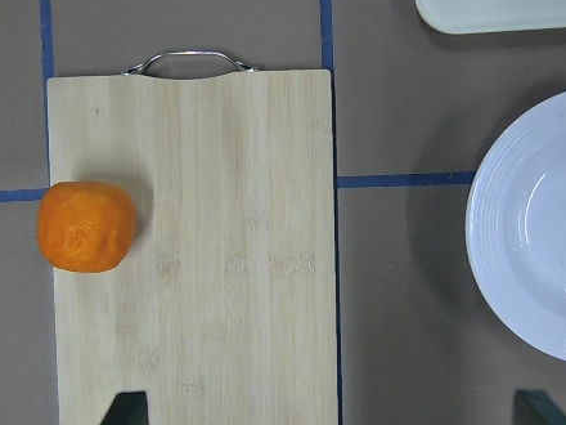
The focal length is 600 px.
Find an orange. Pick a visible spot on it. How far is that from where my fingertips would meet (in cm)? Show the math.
Where the fingertips would meet: at (325, 405), depth ≈ 16.0 cm
Orange: at (85, 226), depth ≈ 44.2 cm
Forward = object depth − fingertip depth = 44.2 − 16.0 = 28.2 cm
Right of the fingertips ≈ -15.6 cm
Down from the fingertips ≈ -3.2 cm
Distance = √(forward² + right² + down²) = √(28.2² + (-15.6)² + (-3.2)²) = 32.4 cm
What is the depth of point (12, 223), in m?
0.53
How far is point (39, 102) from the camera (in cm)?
52.4
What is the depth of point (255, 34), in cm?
51.1
